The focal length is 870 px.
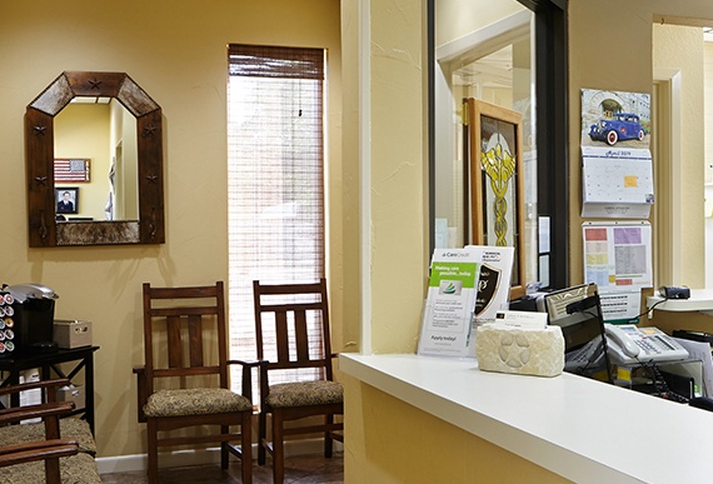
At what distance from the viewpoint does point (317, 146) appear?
544cm

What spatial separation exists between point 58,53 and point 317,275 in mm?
1996

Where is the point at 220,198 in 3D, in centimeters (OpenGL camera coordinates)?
(-81, 26, -523)

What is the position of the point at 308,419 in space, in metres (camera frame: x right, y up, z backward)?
(-0.30, -1.09, -5.36)

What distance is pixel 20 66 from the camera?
489 centimetres

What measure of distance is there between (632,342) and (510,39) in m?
1.16

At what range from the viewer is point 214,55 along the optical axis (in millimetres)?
5218

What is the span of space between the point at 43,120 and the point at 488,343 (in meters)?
3.69

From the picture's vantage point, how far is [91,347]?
468 centimetres

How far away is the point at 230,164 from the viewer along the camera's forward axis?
5315 millimetres

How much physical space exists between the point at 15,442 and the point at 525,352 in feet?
8.70

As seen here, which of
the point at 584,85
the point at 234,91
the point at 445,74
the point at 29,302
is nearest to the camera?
the point at 445,74

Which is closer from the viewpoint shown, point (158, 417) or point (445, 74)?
point (445, 74)

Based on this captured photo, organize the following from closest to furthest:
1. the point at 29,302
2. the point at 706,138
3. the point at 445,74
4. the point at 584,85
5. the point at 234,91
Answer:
1. the point at 445,74
2. the point at 584,85
3. the point at 29,302
4. the point at 234,91
5. the point at 706,138

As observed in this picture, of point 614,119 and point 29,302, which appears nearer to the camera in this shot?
point 614,119

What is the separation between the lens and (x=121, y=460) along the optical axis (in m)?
5.02

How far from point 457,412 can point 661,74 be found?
432cm

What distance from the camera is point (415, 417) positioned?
1.99 m

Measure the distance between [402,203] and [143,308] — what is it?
3.10m

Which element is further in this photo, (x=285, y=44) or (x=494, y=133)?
(x=285, y=44)

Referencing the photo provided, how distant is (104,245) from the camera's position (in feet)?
16.4

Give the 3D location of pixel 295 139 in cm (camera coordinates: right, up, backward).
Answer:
(-38, 64, -541)

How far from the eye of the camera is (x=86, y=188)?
16.2ft
